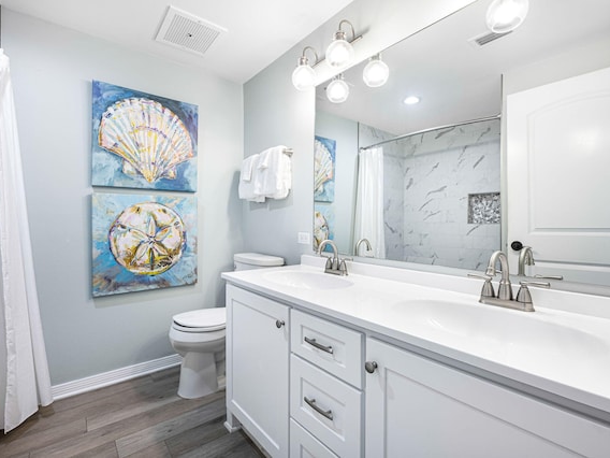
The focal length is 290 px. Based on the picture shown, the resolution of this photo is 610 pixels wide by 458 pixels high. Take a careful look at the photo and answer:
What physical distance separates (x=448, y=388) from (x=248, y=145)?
2292mm

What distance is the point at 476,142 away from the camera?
1.18 meters

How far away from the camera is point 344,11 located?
1682mm

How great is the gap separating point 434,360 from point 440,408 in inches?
4.2

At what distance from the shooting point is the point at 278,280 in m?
1.62

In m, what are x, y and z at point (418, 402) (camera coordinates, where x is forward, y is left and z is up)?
(0.74, -0.29, -0.44)

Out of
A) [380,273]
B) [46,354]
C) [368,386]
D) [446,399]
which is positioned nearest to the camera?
[446,399]

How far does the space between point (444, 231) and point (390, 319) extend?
23.9 inches

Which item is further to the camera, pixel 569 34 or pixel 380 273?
pixel 380 273

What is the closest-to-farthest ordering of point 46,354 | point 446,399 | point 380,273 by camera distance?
point 446,399, point 380,273, point 46,354

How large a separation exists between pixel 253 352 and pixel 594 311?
125 cm

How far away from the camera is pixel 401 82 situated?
145cm

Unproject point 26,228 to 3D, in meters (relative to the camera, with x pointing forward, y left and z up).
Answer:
(1.58, 1.53, 0.00)

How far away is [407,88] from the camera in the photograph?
1.42 meters

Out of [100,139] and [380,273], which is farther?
[100,139]

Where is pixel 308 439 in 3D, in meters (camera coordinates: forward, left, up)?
(1.06, -0.01, -0.76)

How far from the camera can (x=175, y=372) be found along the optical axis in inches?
85.5

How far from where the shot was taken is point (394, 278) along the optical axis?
4.63 feet

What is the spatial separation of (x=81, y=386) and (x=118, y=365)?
22 cm

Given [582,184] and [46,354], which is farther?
[46,354]

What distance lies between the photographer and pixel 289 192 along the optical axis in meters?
2.10

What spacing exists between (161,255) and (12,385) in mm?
1007

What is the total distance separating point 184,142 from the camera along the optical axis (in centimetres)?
223
